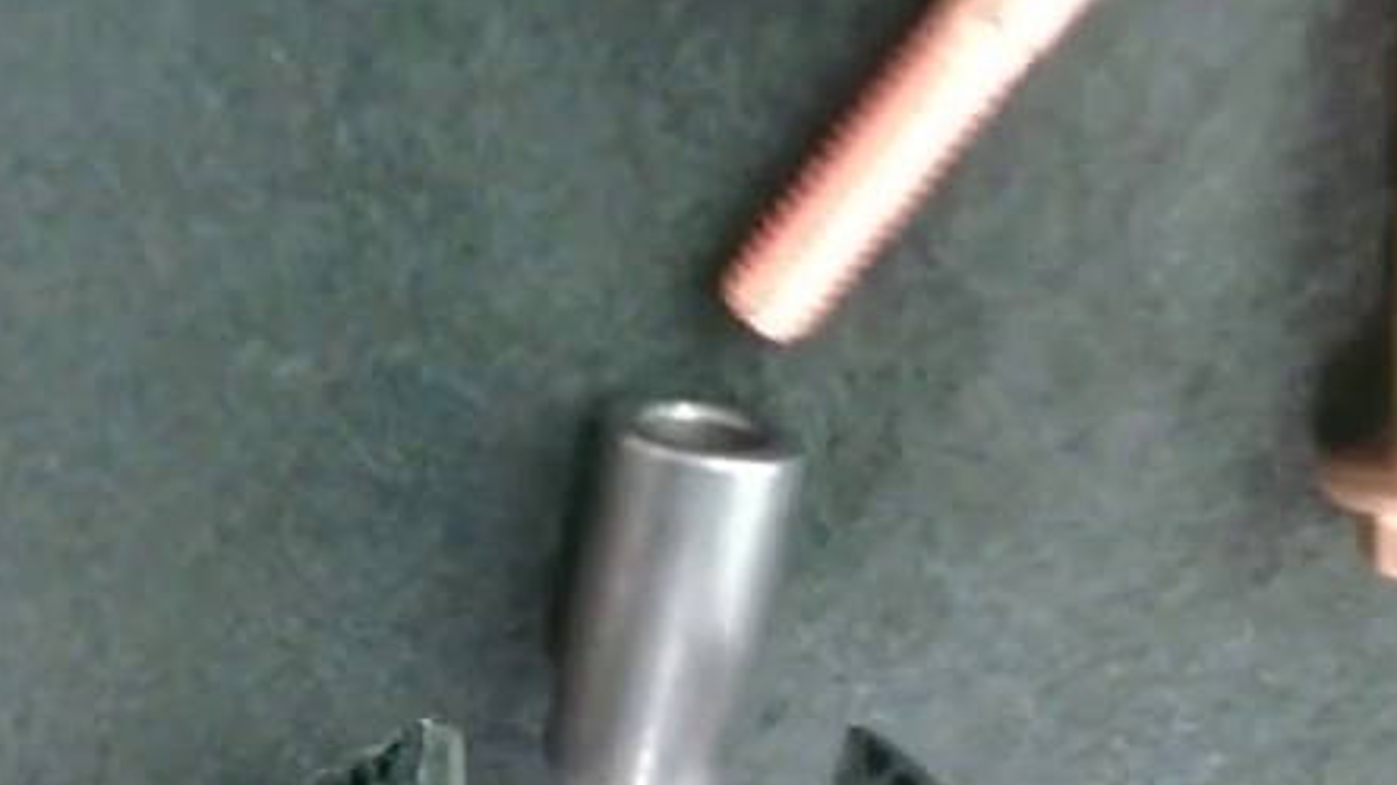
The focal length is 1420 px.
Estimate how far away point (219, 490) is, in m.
0.135
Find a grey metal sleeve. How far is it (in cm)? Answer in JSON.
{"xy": [673, 600], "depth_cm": 12.4}
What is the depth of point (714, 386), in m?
0.131
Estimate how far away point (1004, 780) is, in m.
0.149
